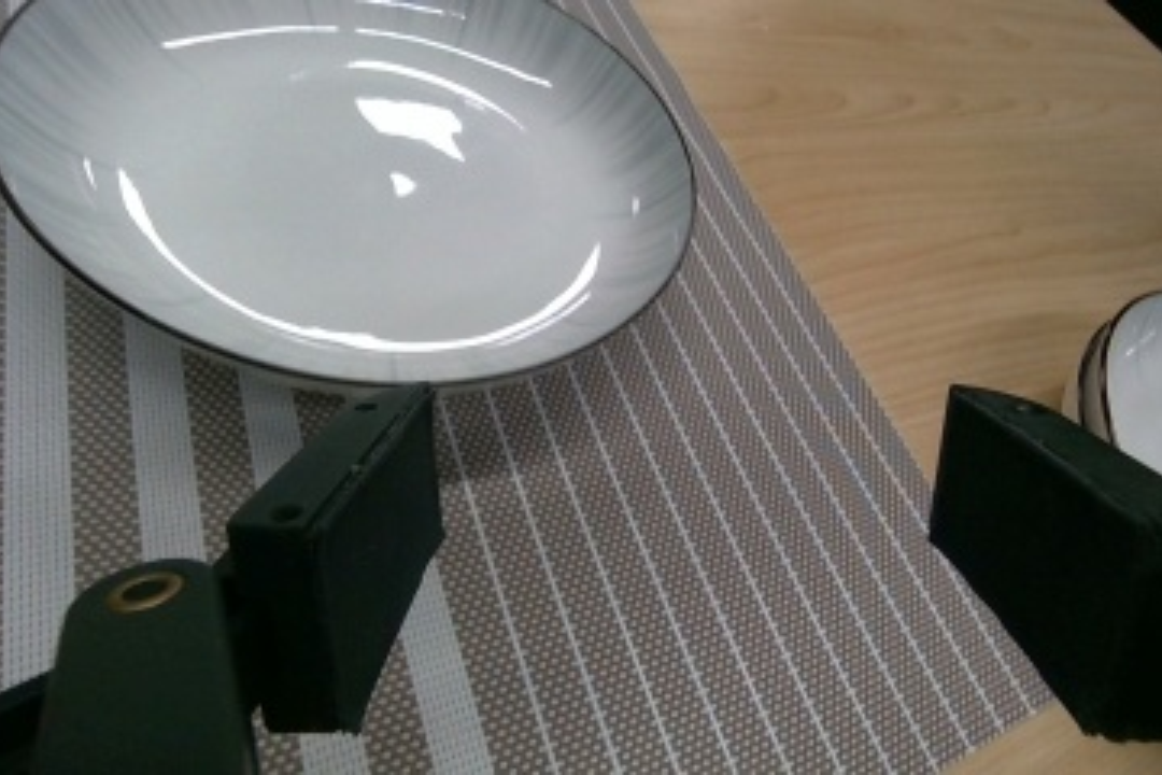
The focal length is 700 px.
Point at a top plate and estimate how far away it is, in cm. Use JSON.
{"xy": [366, 185], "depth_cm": 21.5}
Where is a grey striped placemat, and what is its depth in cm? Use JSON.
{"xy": [695, 611], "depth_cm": 17.4}
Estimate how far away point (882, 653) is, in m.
0.184
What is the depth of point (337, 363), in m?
0.179
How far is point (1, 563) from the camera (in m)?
0.134
